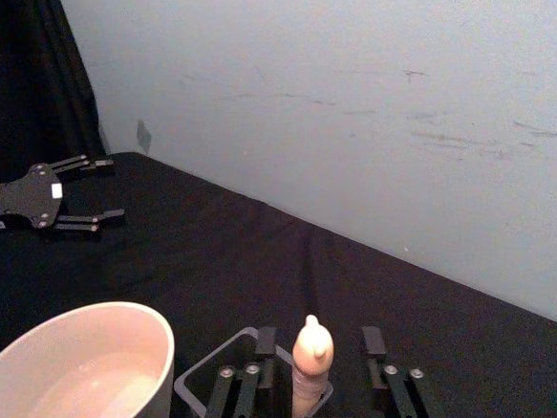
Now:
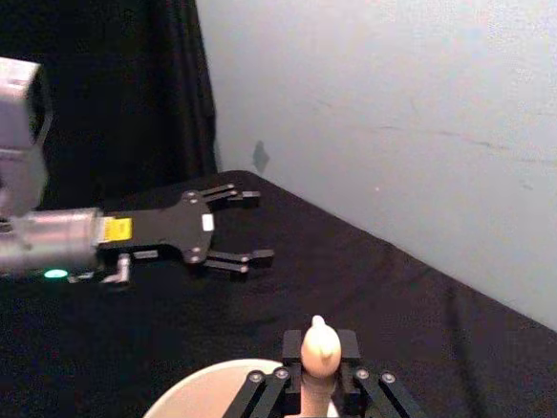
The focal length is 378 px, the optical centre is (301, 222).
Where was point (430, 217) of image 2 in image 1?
[289, 173]
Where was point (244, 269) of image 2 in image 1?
[94, 228]
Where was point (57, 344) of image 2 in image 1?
out of view
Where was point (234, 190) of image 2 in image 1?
[86, 161]
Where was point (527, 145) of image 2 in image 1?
[347, 99]
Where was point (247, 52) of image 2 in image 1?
[112, 28]
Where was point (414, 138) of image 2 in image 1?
[265, 102]
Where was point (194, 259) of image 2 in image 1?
[42, 224]
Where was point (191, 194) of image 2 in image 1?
[39, 167]
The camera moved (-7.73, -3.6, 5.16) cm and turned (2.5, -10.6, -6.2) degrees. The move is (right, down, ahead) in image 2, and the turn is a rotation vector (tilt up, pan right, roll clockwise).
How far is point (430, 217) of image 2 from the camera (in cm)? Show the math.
Match in image 1: (289, 173)
Lens distortion: small
With the camera's turn undone = (289, 173) rotated by (-2.5, 10.6, 6.2) degrees = (364, 192)
Parallax in x = 364 - 430 = -66 px
Pixels from centre = 364 - 301 = 63 px
Depth = (focal length * move right - pixels from centre * move ahead) / parallax = (378 * (-7.73) - 63 * 5.16) / (-66) = (-2921.94 - 325.08) / (-66) = -3247.02 / (-66) = 49.2 cm
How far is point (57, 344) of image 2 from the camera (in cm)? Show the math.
Match in image 1: out of view, so can't triangulate
Depth: about 38.4 cm
